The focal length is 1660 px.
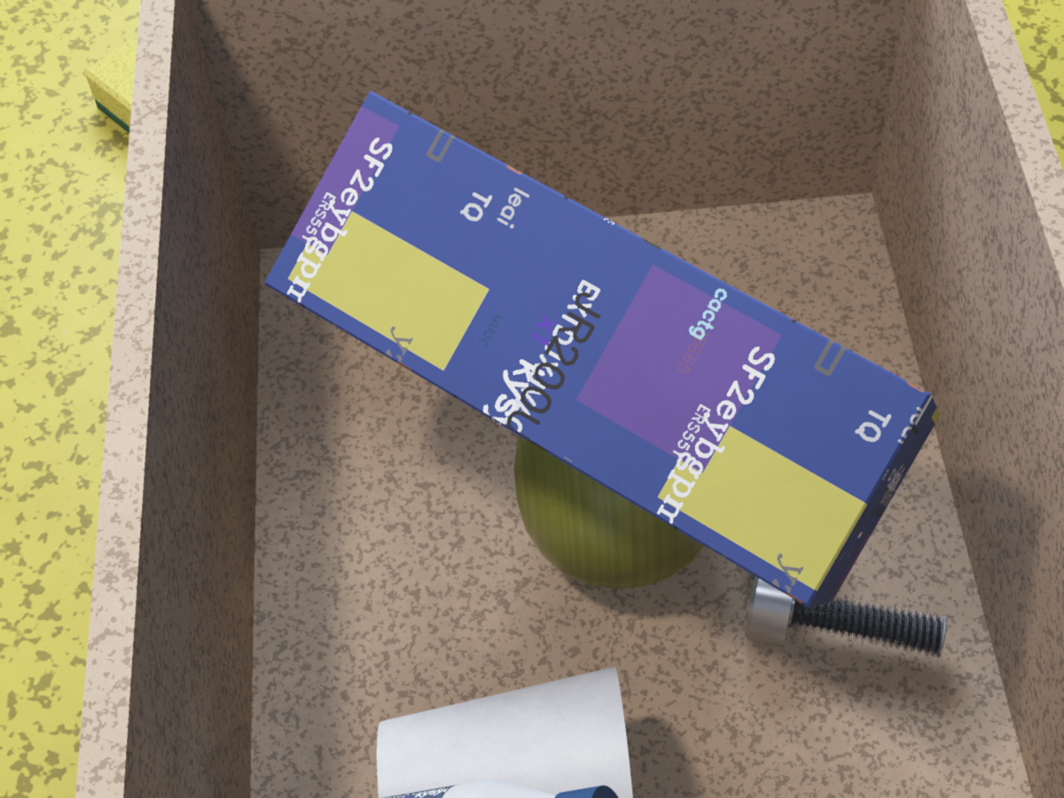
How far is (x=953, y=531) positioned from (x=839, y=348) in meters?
0.189

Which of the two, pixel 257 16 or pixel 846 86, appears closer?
pixel 257 16

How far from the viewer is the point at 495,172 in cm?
51.8

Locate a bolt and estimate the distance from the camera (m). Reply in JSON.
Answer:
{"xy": [841, 618], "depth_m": 0.604}

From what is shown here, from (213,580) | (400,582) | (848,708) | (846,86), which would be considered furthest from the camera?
(846,86)

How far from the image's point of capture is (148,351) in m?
0.503

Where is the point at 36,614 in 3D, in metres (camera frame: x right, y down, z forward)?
(-0.193, 0.084, 0.646)

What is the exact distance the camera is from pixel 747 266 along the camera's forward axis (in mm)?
725

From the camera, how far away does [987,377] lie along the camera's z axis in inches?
23.23

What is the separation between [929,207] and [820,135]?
82 millimetres

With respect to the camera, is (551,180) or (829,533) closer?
(829,533)

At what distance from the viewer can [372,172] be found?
53.0cm

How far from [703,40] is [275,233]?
0.684ft

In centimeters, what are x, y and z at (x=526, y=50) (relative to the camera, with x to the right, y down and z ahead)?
(-0.2, -13.8, 66.0)

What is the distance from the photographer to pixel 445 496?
665 millimetres

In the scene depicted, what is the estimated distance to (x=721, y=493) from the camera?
0.490 metres

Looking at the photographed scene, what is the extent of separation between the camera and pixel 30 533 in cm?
66.8

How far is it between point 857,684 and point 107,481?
0.943 feet
